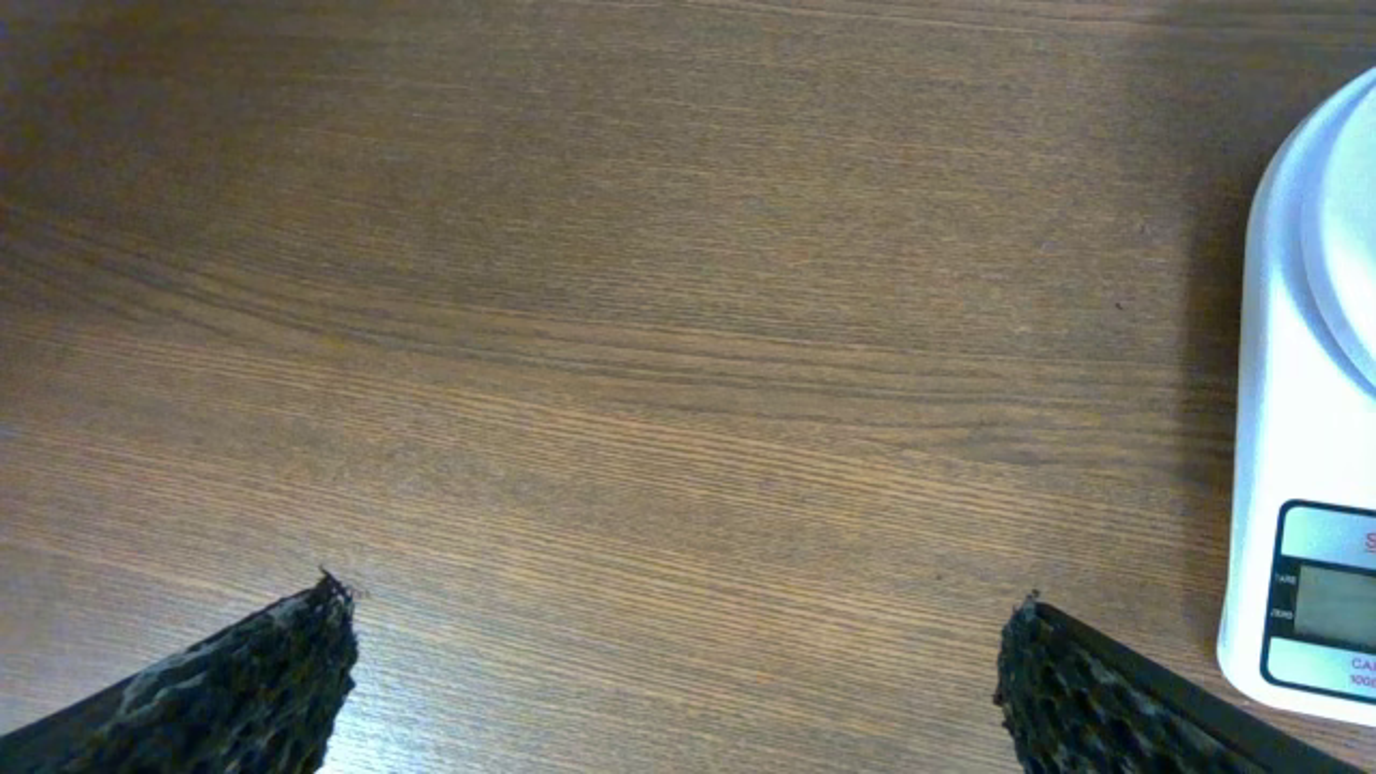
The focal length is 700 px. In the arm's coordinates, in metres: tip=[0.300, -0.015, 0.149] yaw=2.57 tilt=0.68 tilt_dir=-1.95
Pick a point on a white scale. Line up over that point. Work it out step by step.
White scale: at (1297, 635)
Going straight down, the gripper lands at: (752, 575)
Gap right in the picture ≈ 0.163 m
Gap up in the picture ≈ -0.014 m
Picture right, in the arm's axes = (cos(yaw), sin(yaw)) = (cos(2.57), sin(2.57)) = (-0.841, 0.541)
Picture up, in the arm's axes = (-sin(yaw), cos(yaw)) = (-0.541, -0.841)
Move = gap right × picture right + gap up × picture up = 0.163 × (-0.841, 0.541) + (-0.014) × (-0.541, -0.841) = (-0.130, 0.100) m
Goal = tip + move = (0.300, -0.015) + (-0.130, 0.100) = (0.170, 0.085) m
Distance to move = √((-0.130)² + 0.100²) = 0.164 m
Already lined up (within 0.02 m)? 0.164 ≥ 0.02, so no
